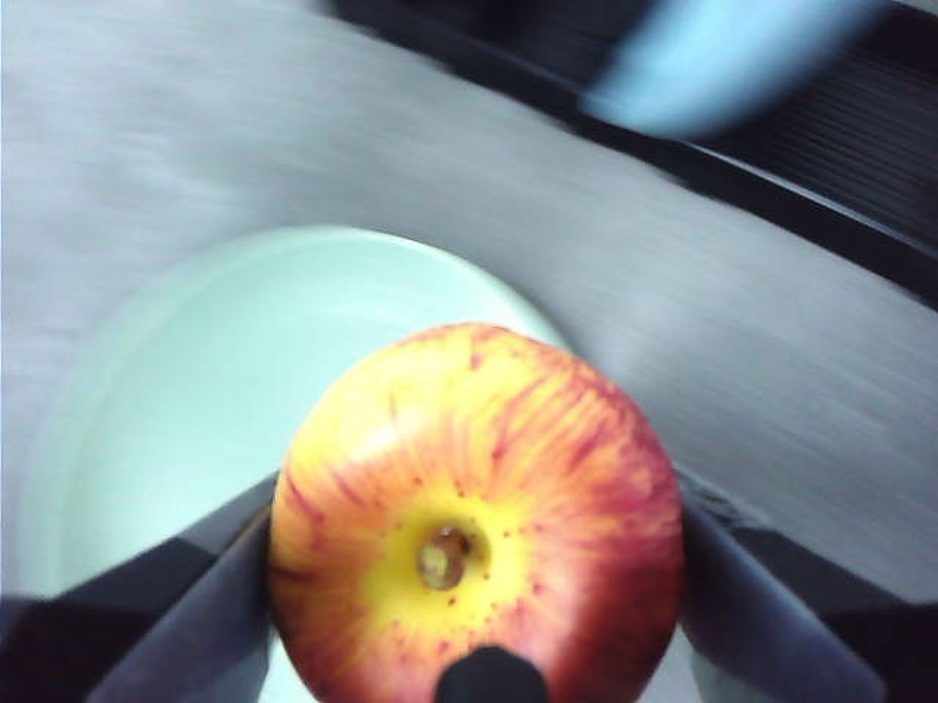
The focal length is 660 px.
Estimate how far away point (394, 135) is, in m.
0.313
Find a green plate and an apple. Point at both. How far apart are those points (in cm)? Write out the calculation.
Green plate: at (205, 396), depth ≈ 27.5 cm
Apple: at (477, 513), depth ≈ 9.0 cm
Difference across the image ≈ 11.4 cm
Depth difference = 27.5 - 9.0 = 18.5 cm
Total distance = √(difference across the image² + depth difference²) = √(11.4² + 18.5²) = 21.7 cm
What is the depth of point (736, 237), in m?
0.272
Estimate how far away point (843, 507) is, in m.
0.229
